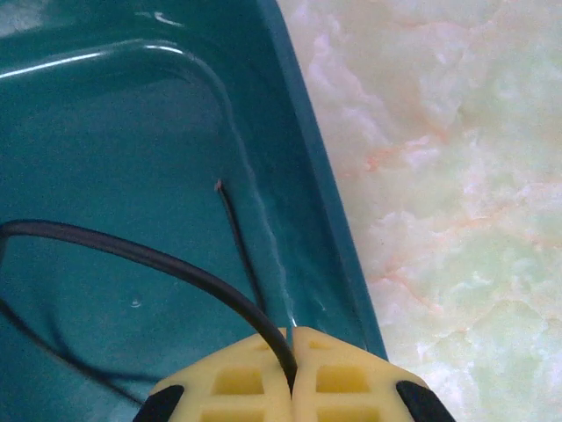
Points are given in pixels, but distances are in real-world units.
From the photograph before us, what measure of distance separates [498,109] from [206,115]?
157 millimetres

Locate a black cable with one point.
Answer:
[157, 258]

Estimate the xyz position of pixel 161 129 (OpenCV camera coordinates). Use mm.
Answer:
(-54, -36, 152)

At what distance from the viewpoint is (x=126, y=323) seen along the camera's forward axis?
15.0cm

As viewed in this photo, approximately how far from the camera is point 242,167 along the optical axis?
15.6 centimetres

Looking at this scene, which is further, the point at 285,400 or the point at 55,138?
the point at 55,138

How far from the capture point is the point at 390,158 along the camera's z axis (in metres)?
0.176

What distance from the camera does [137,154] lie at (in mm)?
150

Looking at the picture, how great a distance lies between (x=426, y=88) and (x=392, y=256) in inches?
3.54

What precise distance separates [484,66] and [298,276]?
0.153 m

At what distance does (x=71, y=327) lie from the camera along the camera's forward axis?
0.479 feet

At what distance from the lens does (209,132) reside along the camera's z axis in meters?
0.155

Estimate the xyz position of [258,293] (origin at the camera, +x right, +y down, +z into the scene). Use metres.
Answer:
(-0.011, 0.038, 0.159)

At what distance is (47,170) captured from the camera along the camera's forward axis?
0.144m

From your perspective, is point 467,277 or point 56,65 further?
point 467,277

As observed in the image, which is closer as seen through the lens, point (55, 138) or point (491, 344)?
point (55, 138)

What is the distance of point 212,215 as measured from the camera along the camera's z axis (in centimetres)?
15.6

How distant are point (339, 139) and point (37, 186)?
0.450 ft
